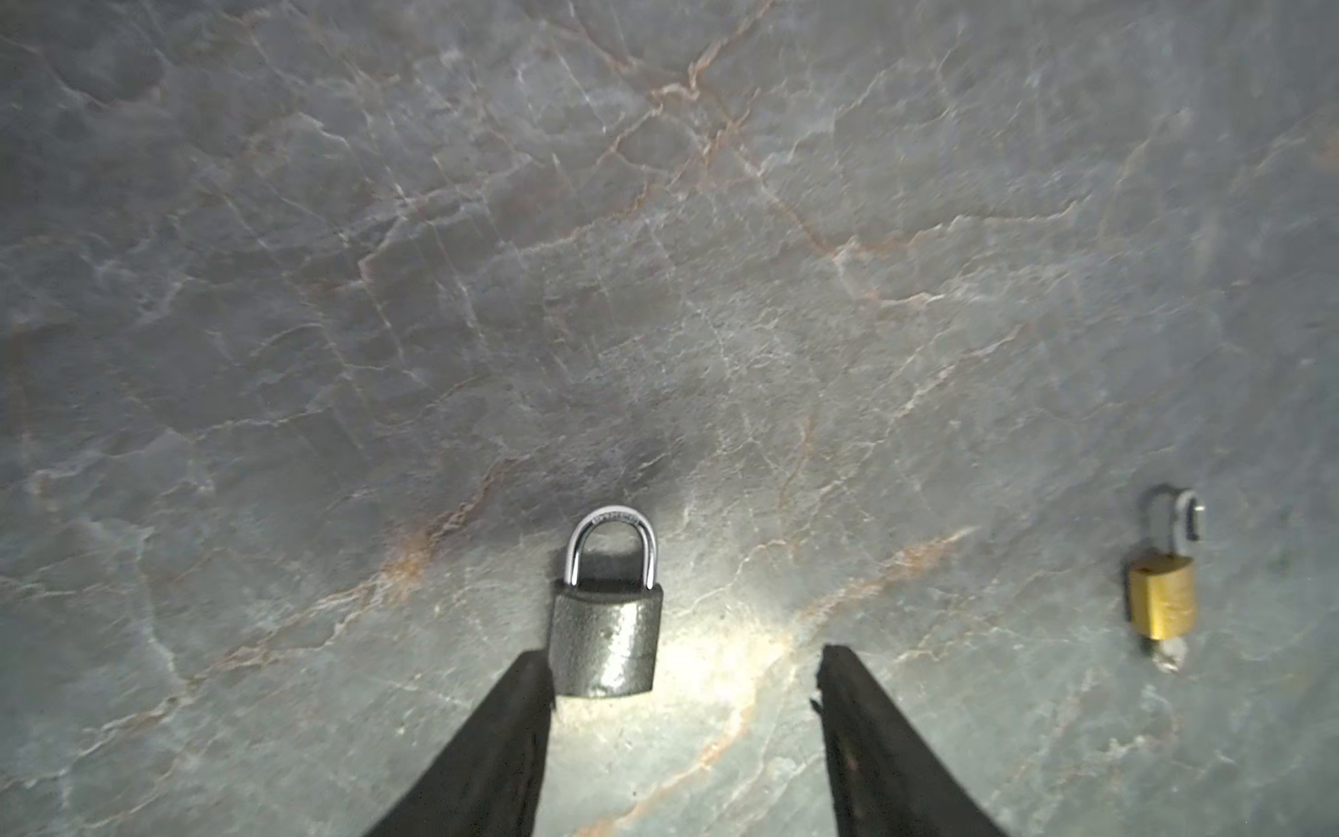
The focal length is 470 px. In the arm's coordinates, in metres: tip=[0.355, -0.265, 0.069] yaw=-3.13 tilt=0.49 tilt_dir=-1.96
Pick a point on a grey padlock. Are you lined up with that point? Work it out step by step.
Grey padlock: pixel (607, 637)
Going straight down, the gripper lands at: (643, 598)
Error right in the picture ≈ -0.010 m
Error up in the picture ≈ -0.009 m
Picture right, in the arm's axes = (cos(yaw), sin(yaw)) = (cos(-3.13), sin(-3.13)) = (-1.000, -0.012)
Picture up, in the arm's axes = (-sin(yaw), cos(yaw)) = (0.012, -1.000)
Move = error right × picture right + error up × picture up = -0.010 × (-1.000, -0.012) + (-0.009) × (0.012, -1.000) = (0.010, 0.009) m
New position = tip + move = (0.355, -0.265) + (0.010, 0.009) = (0.365, -0.256) m
Length of the move = √(0.010² + 0.009²) = 0.013 m
Lined up (within 0.02 m)? 0.013 < 0.02, so yes
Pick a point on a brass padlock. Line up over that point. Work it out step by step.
Brass padlock: pixel (1162, 602)
Going straight down, the gripper lands at: (643, 598)
Error right in the picture ≈ 0.197 m
Error up in the picture ≈ -0.017 m
Picture right, in the arm's axes = (cos(yaw), sin(yaw)) = (cos(-3.13), sin(-3.13)) = (-1.000, -0.012)
Picture up, in the arm's axes = (-sin(yaw), cos(yaw)) = (0.012, -1.000)
Move = error right × picture right + error up × picture up = 0.197 × (-1.000, -0.012) + (-0.017) × (0.012, -1.000) = (-0.197, 0.015) m
New position = tip + move = (0.355, -0.265) + (-0.197, 0.015) = (0.158, -0.250) m
Length of the move = √((-0.197)² + 0.015²) = 0.198 m
Lined up already (within 0.02 m)? 0.198 ≥ 0.02, so no
